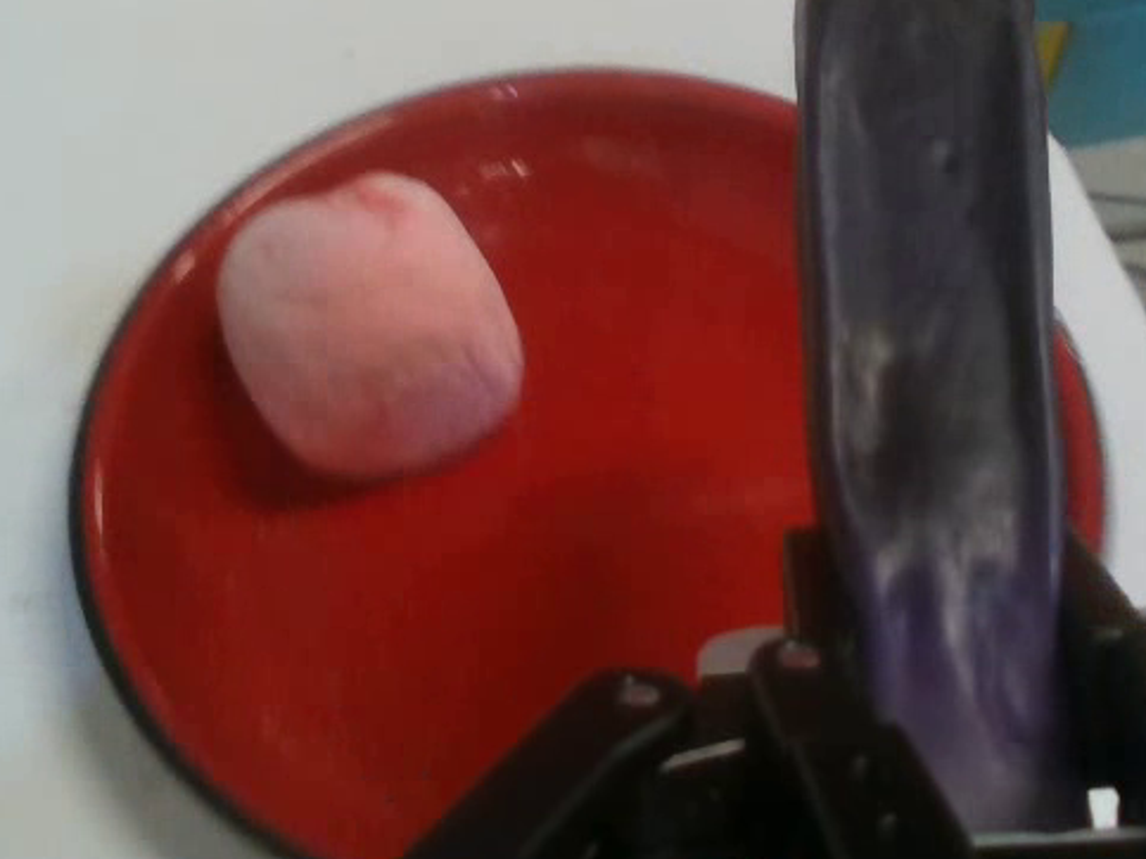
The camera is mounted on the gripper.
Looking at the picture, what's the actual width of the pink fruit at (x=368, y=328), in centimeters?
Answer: 6.5
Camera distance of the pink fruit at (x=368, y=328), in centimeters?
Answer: 33.2
